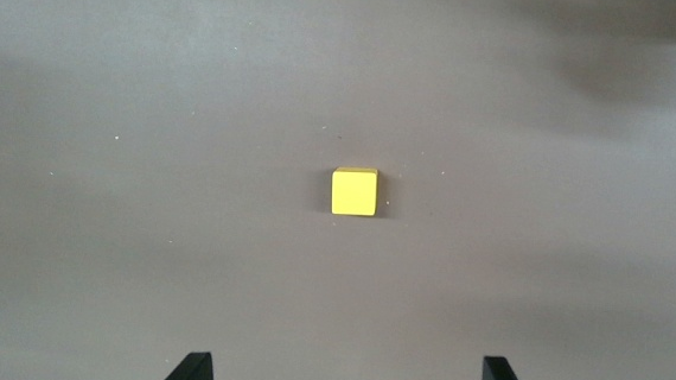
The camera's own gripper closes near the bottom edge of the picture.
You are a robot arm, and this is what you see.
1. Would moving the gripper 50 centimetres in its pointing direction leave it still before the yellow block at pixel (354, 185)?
No
